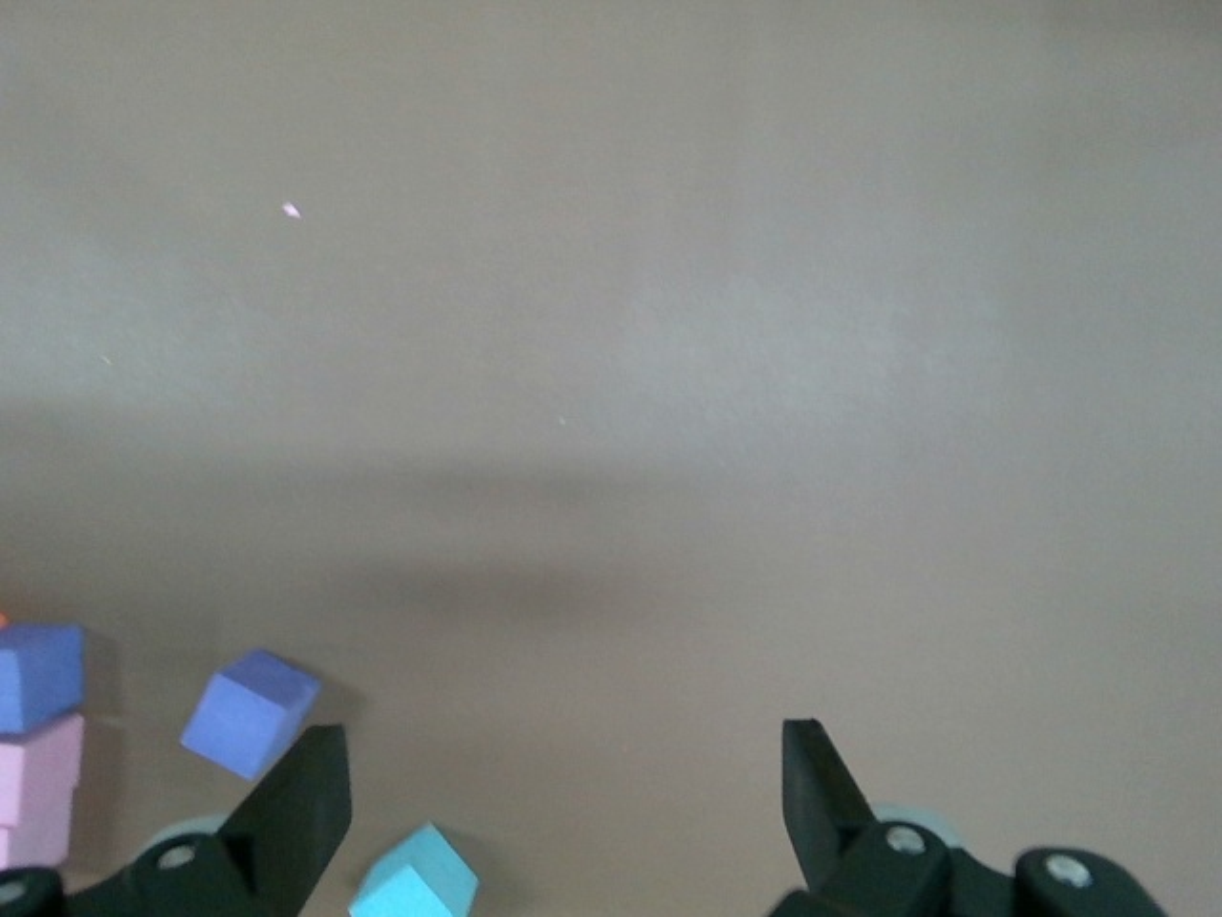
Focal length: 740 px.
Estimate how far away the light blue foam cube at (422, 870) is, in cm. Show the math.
Actual size ≈ 7.5 cm
Edge pixels: (371, 870), (470, 870)
Size in pixels = 470 - 371 = 99 px
Depth = focal length * actual size / size in pixels = 740 * 7.5 / 99 = 56.1 cm
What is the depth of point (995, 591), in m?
0.552
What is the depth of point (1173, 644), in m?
0.550
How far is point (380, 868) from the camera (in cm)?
55.9
